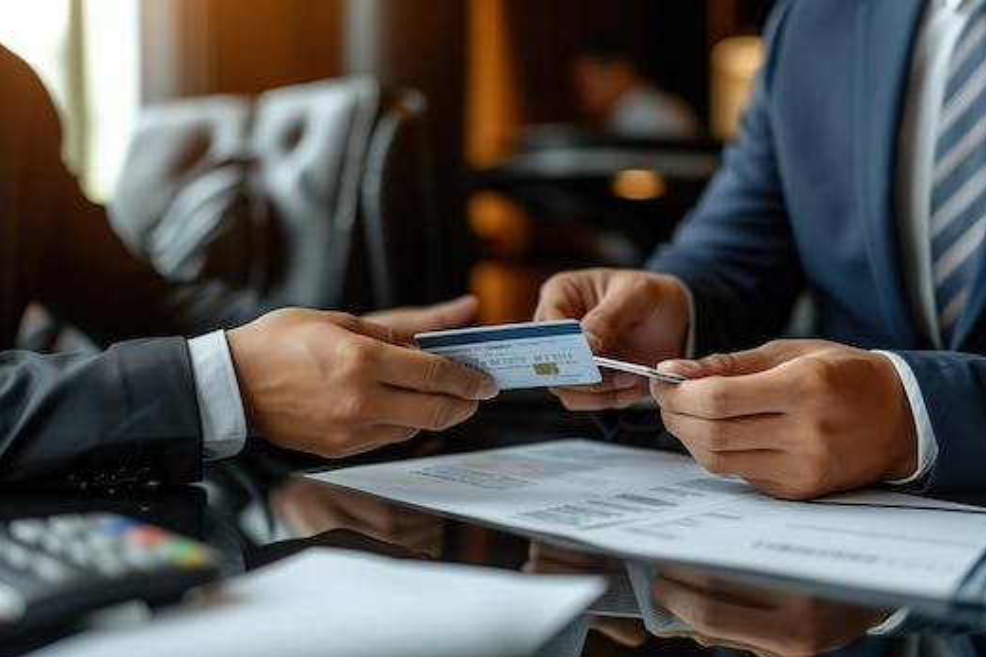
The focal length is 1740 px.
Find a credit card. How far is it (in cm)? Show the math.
Location: (519, 353)
Edges: (415, 339), (593, 360)
Size in the image = sqrt((593 - 415)^2 + (360 - 339)^2) = 179 px
Physical size: about 8.0 cm
Distance from the camera = focal length * physical size / size in the image = 1740 * 8.0 / 179 = 77.8 cm
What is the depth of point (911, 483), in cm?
79.7
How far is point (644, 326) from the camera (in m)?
1.00
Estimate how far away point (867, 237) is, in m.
1.04
